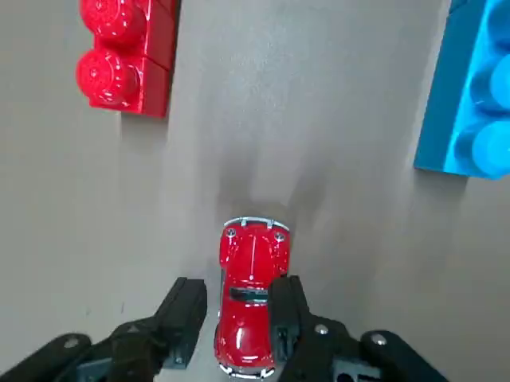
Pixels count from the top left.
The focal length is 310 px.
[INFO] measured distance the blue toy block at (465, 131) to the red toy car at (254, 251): 12.9 centimetres.
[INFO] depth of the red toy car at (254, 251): 17.8 centimetres.
